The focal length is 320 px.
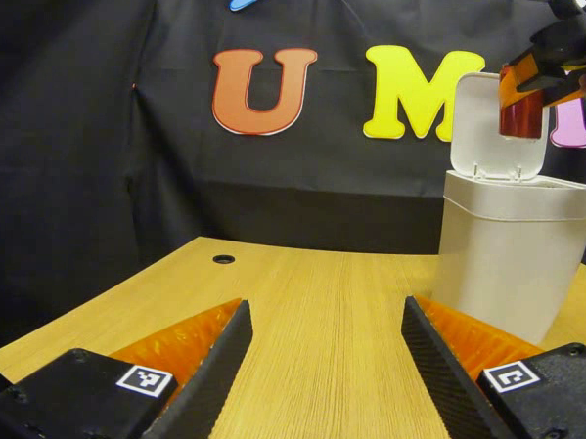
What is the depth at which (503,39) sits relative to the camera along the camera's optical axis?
636mm

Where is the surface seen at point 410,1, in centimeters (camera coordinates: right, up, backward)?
(33.1, 72.5, -66.2)

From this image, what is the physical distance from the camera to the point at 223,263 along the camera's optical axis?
65.8cm

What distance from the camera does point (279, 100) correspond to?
787 mm

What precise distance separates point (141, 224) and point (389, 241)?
762 mm

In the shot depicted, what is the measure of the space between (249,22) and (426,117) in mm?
601

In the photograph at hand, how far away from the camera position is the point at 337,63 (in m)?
0.740

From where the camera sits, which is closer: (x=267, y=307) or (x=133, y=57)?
(x=267, y=307)

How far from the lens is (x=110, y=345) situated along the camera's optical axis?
332mm

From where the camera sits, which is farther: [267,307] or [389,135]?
[389,135]

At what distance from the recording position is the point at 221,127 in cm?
82.0

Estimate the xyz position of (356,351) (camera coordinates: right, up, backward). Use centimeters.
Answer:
(7.7, -20.2, -37.8)

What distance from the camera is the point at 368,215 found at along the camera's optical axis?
0.794m

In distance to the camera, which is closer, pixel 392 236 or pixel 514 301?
pixel 514 301

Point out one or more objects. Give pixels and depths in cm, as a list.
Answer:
- open bin (514, 251): 27.9 cm

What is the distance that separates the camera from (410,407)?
265 millimetres

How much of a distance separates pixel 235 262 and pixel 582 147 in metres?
1.045

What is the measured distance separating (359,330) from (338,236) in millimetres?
416
